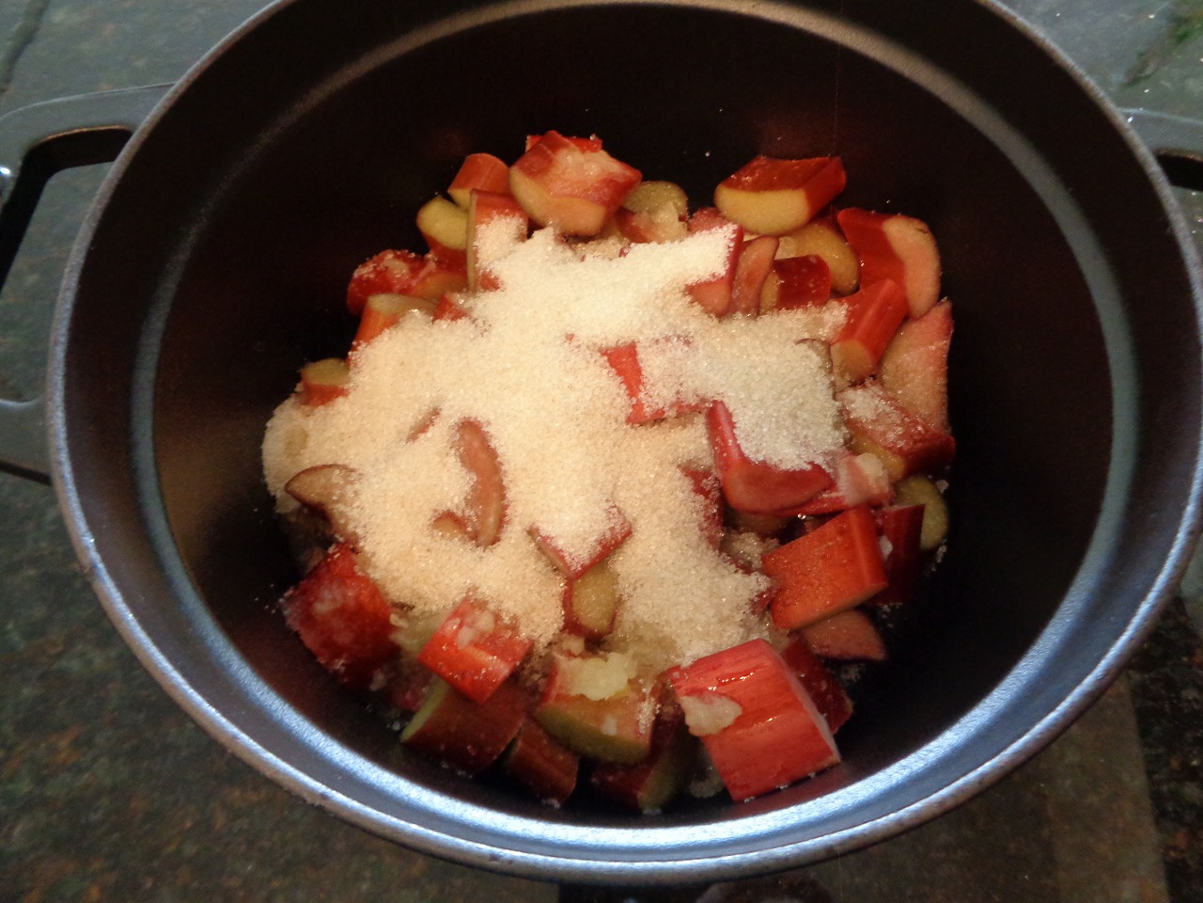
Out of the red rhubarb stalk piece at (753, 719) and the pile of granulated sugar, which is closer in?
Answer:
red rhubarb stalk piece
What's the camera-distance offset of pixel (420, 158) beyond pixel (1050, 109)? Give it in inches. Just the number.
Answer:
2.1
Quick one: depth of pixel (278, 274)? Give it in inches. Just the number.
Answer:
10.3
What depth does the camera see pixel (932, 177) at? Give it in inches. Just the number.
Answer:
10.4
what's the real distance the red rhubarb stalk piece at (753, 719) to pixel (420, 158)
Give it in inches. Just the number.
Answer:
6.7
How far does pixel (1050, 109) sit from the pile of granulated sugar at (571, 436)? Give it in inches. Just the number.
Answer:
5.0
